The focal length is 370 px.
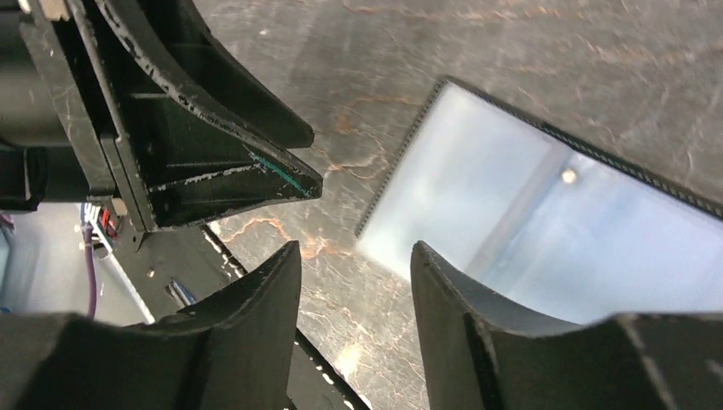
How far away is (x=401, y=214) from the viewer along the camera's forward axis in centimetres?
20.1

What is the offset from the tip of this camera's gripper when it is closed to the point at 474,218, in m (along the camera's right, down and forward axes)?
(0.058, -0.011, 0.030)

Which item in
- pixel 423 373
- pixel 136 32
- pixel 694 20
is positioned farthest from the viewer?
pixel 423 373

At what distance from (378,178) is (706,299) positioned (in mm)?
153

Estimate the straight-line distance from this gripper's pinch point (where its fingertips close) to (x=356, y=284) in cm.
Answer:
8.7

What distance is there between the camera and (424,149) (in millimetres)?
196

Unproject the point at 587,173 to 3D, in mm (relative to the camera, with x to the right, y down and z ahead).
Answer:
(97, -14, 156)

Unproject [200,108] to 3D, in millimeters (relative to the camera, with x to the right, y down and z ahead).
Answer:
(-60, -37, 140)

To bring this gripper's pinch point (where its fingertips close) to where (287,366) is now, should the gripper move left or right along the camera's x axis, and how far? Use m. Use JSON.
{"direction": "left", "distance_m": 0.021}

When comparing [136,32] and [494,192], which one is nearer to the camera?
[136,32]

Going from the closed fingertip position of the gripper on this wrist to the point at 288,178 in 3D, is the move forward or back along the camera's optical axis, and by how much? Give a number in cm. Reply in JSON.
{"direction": "forward", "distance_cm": 3.0}

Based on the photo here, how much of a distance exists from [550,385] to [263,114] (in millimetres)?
198

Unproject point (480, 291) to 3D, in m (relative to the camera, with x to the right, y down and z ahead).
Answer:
(0.031, 0.022, 0.093)

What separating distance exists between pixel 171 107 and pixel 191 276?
21.9cm

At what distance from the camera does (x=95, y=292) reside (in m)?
0.41

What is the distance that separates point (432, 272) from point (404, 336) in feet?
0.39

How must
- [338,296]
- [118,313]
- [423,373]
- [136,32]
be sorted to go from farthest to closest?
[118,313]
[338,296]
[423,373]
[136,32]

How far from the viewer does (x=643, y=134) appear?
5.94 inches

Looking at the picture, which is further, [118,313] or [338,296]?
[118,313]

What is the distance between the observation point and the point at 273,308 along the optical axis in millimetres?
97

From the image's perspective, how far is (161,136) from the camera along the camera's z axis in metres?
0.15

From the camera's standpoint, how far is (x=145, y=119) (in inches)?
5.68

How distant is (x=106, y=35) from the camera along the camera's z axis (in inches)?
4.66

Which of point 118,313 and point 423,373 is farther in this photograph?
point 118,313

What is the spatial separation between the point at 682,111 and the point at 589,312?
3.46 inches

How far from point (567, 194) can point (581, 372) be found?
13.8 centimetres

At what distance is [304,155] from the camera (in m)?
0.25
